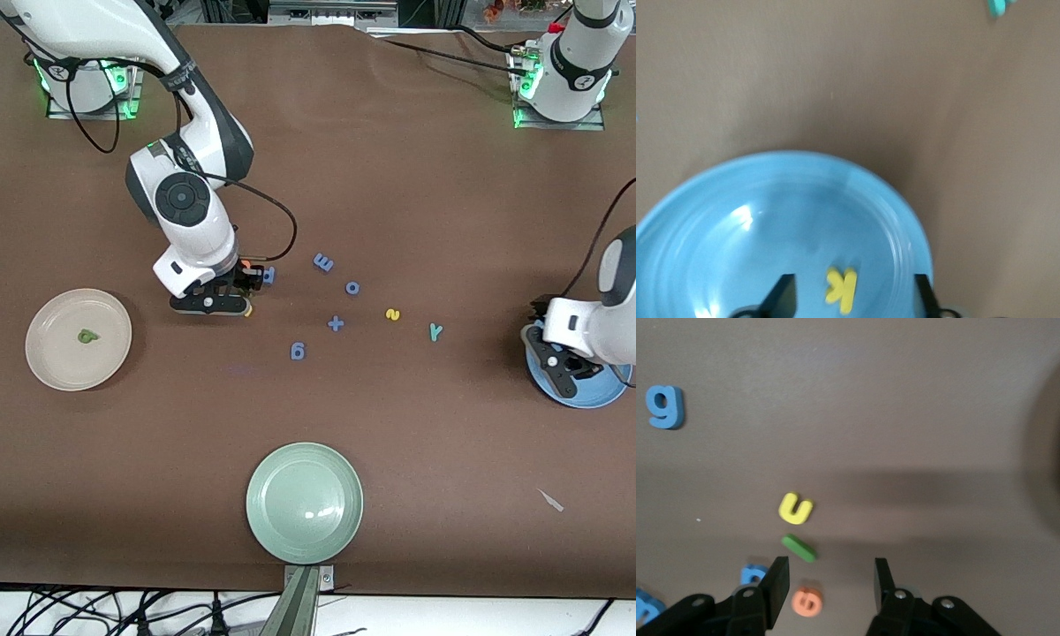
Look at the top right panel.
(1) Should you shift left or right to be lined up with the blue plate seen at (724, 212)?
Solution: Left
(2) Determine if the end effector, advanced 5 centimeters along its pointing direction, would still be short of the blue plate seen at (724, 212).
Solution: No
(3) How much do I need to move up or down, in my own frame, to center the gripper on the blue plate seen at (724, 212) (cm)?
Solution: 3.9 centimeters up
